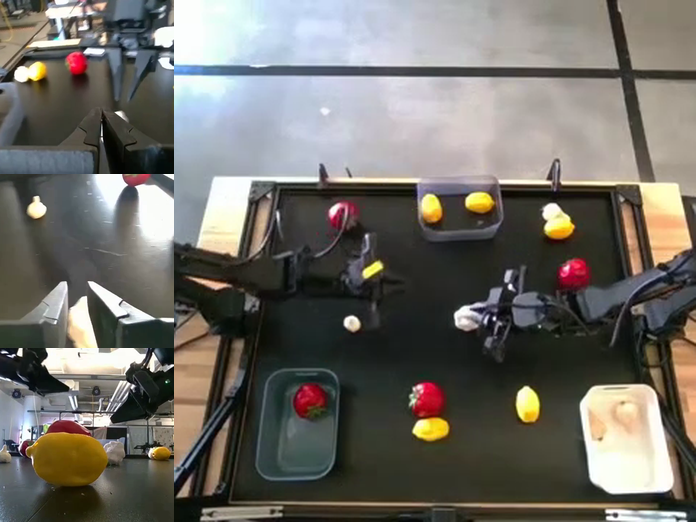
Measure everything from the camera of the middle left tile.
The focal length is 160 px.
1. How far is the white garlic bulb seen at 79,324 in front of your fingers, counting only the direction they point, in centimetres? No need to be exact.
2
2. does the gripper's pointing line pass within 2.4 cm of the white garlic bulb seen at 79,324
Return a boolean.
false
